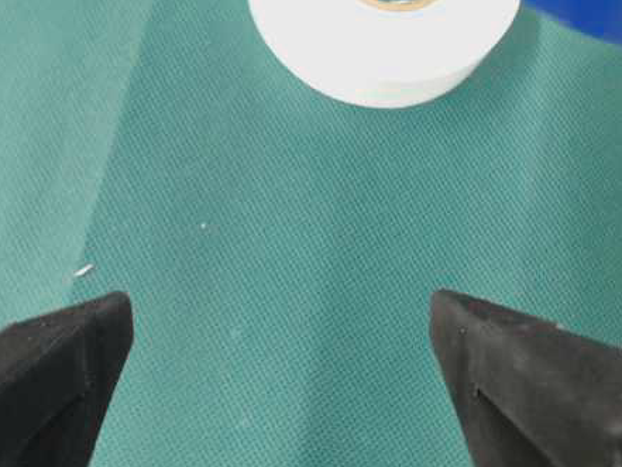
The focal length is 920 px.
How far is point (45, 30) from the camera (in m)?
0.25
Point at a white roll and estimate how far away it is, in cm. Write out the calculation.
Pixel: (367, 51)
Edges: (254, 19), (512, 19)
Size in pixels = 512 − 254 = 258 px
Actual size ≈ 7.0 cm
Distance = focal length × actual size ÷ size in pixels = 920 × 7.0 ÷ 258 = 25.0 cm
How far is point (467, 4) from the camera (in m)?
0.25
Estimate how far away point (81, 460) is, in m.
0.13
